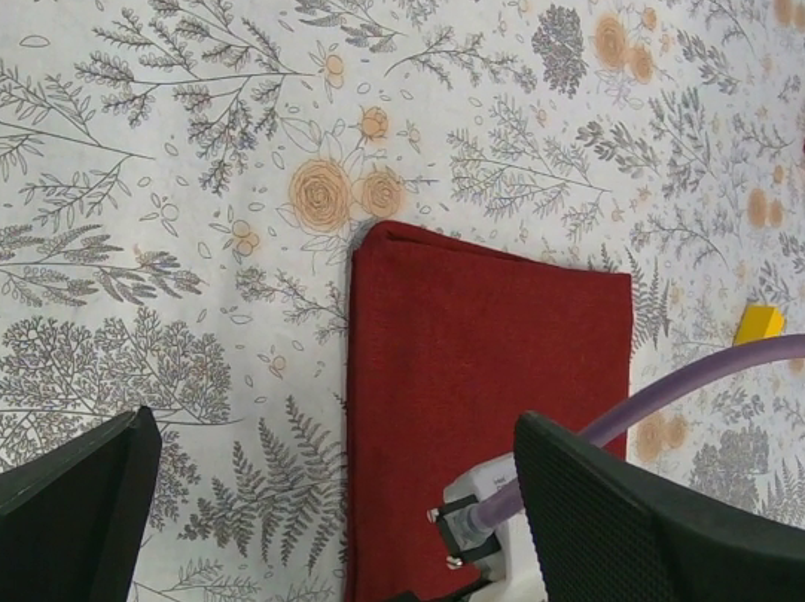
<question>gripper pushed 45 centimetres where it points... still short of the cloth at column 488, row 330? Yes or no?</question>
<answer>no</answer>
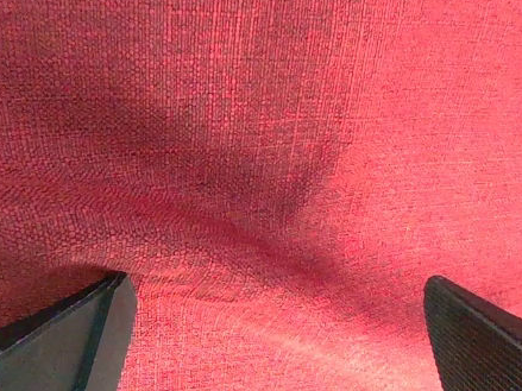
<question>gripper pushed 1 centimetre where it points... still short of the cloth at column 287, row 117? Yes or no?</question>
<answer>yes</answer>
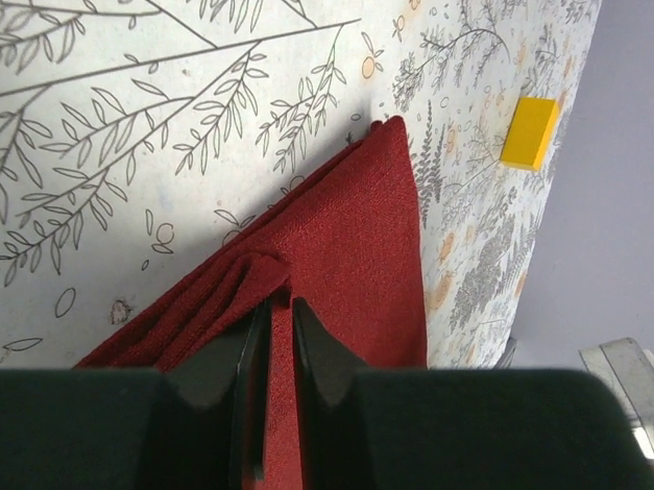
<question>gripper pushed 8.4 centimetres where it points... still short of the yellow block at column 535, row 115? Yes or no?</question>
<answer>yes</answer>
